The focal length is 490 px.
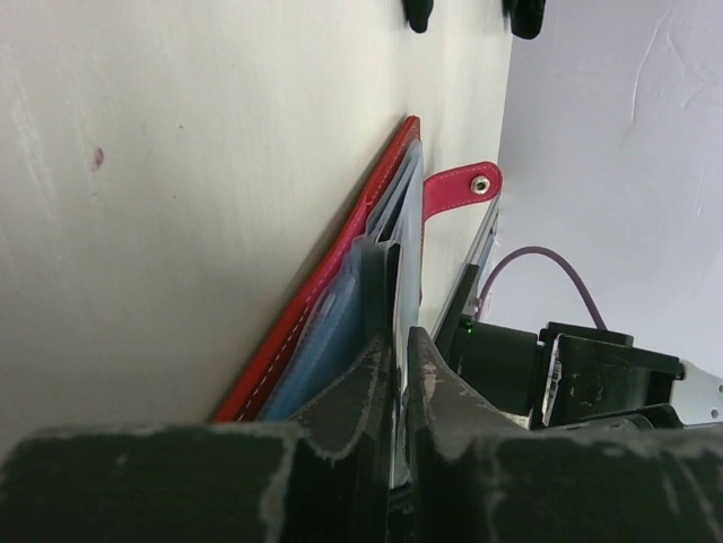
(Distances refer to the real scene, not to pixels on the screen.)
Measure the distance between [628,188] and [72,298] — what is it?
602 millimetres

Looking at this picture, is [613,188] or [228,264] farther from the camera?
[613,188]

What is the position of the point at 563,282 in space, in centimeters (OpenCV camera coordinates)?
(26.9, 1.4, 62.9)

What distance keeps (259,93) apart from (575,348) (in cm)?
27.7

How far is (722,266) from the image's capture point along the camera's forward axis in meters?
0.541

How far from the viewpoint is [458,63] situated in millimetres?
255

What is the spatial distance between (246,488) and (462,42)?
27.1 cm

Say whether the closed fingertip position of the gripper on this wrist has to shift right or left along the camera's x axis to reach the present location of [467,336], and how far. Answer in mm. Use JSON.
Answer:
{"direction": "right", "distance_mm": 65}

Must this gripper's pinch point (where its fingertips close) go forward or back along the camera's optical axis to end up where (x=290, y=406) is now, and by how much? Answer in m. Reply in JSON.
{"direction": "back", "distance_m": 0.032}

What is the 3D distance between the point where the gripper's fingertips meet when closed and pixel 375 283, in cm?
1.7

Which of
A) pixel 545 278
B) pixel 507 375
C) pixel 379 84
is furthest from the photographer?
pixel 545 278

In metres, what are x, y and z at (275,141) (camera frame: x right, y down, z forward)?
(-0.018, -0.027, 0.105)

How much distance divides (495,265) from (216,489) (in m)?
0.652

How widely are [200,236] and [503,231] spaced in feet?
1.931

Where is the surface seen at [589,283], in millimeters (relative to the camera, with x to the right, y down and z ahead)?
(300, 16, 618)

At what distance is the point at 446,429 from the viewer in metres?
0.072

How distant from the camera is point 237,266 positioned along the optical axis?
0.101m

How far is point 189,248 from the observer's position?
0.281 feet

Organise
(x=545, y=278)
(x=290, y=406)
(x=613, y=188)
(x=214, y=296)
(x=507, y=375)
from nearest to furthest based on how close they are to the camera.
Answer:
(x=214, y=296), (x=290, y=406), (x=507, y=375), (x=613, y=188), (x=545, y=278)

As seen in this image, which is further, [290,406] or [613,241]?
[613,241]

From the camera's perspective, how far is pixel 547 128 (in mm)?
551

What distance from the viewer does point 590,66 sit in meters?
0.505

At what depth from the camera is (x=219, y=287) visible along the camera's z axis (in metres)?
0.096

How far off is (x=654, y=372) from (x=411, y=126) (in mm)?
239

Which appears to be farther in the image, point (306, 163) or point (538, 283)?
point (538, 283)

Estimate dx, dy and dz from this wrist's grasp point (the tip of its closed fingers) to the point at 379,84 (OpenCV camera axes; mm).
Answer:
(-6, -78, 6)

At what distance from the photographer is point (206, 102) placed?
8.3 cm
